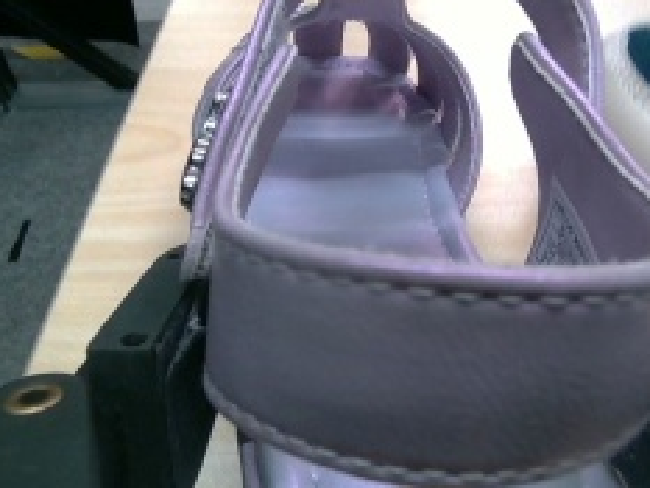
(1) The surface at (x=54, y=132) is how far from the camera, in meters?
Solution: 1.171 m, roughly.
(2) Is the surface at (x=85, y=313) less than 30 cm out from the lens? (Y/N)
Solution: Y
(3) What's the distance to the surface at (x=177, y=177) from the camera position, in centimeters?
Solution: Maybe 19.2 cm.
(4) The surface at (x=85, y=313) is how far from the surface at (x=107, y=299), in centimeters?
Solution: roughly 0.7 cm
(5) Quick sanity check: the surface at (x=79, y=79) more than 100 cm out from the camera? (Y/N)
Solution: Y
